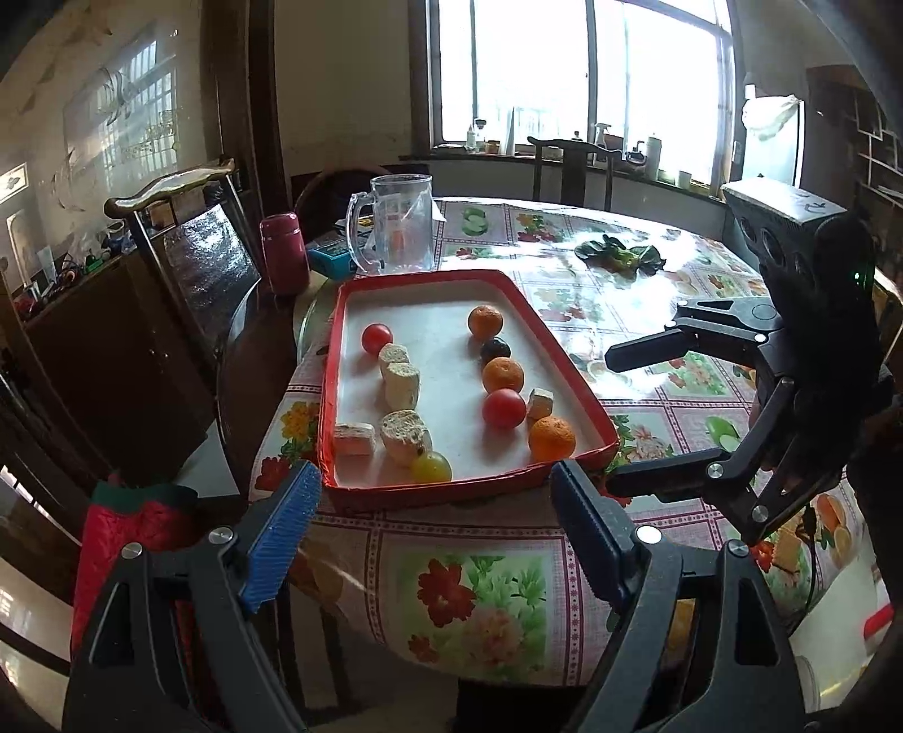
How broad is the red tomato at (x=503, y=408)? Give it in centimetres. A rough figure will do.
3

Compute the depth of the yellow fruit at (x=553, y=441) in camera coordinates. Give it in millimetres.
225

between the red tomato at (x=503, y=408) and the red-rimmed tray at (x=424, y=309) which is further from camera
red-rimmed tray

